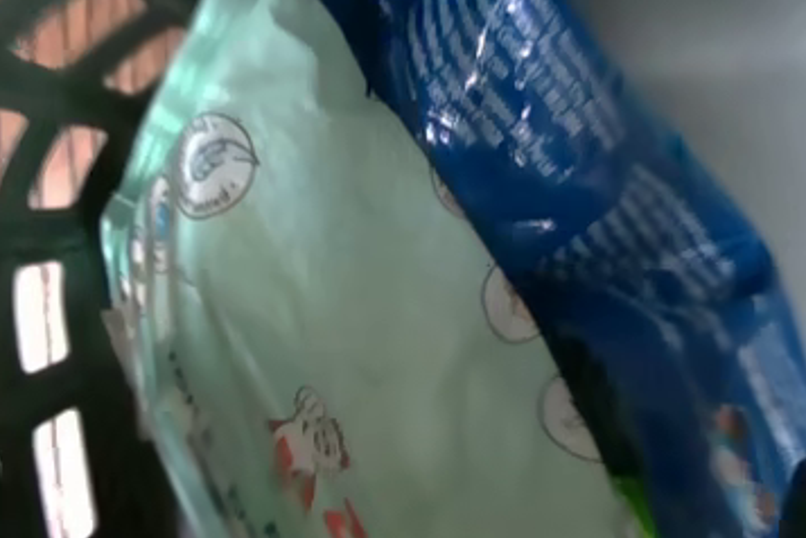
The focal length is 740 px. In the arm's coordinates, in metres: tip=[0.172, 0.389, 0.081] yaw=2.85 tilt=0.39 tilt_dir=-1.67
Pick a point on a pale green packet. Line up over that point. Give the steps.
Pale green packet: pixel (382, 396)
Going straight down, the gripper lands at: (377, 500)
Gap right in the picture: about 0.001 m
Gap up in the picture: about 0.013 m
Picture right, in the arm's axes = (cos(yaw), sin(yaw)) = (cos(2.85), sin(2.85)) = (-0.958, 0.287)
Picture up, in the arm's axes = (-sin(yaw), cos(yaw)) = (-0.287, -0.958)
Move = gap right * picture right + gap up * picture up = 0.001 * (-0.958, 0.287) + 0.013 * (-0.287, -0.958) = (-0.005, -0.012) m
Target = tip + move = (0.172, 0.389) + (-0.005, -0.012) = (0.167, 0.377) m
Distance to move = sqrt((-0.005)^2 + (-0.012)^2) = 0.013 m
Lined up already (within 0.02 m)? 0.013 < 0.02, so yes
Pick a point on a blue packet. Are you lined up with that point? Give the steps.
Blue packet: pixel (608, 172)
Going straight down, the gripper lands at: (377, 500)
Gap right in the picture: about 0.032 m
Gap up in the picture: about 0.043 m
Picture right, in the arm's axes = (cos(yaw), sin(yaw)) = (cos(2.85), sin(2.85)) = (-0.958, 0.287)
Picture up, in the arm's axes = (-sin(yaw), cos(yaw)) = (-0.287, -0.958)
Move = gap right * picture right + gap up * picture up = 0.032 * (-0.958, 0.287) + 0.043 * (-0.287, -0.958) = (-0.043, -0.032) m
Target = tip + move = (0.172, 0.389) + (-0.043, -0.032) = (0.129, 0.357) m
Distance to move = sqrt((-0.043)^2 + (-0.032)^2) = 0.054 m
Lined up (within 0.02 m)? 0.054 >= 0.02, so no
